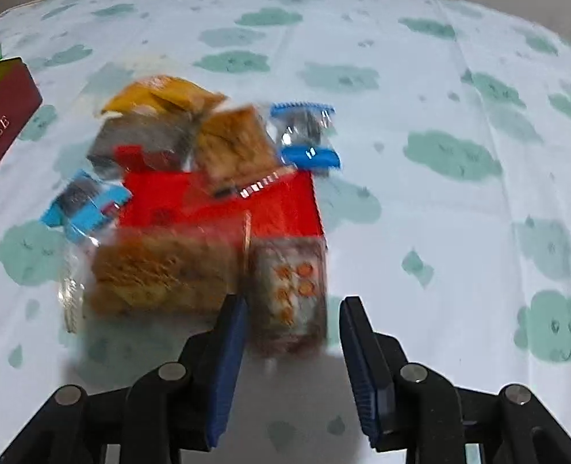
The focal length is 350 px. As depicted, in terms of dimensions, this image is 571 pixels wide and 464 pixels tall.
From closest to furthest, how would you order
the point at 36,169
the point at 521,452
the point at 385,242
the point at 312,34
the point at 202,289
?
1. the point at 521,452
2. the point at 202,289
3. the point at 385,242
4. the point at 36,169
5. the point at 312,34

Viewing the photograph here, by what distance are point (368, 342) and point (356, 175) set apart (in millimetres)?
135

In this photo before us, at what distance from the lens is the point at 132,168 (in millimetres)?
192

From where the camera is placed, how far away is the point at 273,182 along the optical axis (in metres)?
0.172

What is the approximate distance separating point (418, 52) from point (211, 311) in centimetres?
29.8

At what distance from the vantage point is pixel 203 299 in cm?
14.7

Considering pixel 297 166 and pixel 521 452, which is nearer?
pixel 521 452

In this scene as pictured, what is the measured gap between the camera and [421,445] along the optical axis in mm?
54

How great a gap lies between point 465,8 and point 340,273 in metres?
0.442

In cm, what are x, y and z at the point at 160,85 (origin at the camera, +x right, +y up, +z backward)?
(-8.2, 9.5, -20.7)

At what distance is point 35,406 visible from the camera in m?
0.132

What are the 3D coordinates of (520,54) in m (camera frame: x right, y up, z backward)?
(0.276, 0.204, -0.309)

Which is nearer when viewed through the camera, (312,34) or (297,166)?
(297,166)

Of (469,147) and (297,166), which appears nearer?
(297,166)

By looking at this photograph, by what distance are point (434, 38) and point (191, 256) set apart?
0.333m

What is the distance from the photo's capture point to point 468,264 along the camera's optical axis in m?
0.174

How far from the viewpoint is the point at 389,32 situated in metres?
0.310

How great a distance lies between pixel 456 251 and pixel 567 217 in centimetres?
10.6

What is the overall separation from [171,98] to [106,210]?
0.260 feet

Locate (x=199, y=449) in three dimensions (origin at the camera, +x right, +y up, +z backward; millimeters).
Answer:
(-19, -49, -67)

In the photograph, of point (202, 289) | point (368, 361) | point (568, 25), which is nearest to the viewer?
point (368, 361)

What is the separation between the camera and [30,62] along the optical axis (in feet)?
1.028

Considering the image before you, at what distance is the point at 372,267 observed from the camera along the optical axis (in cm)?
17.6
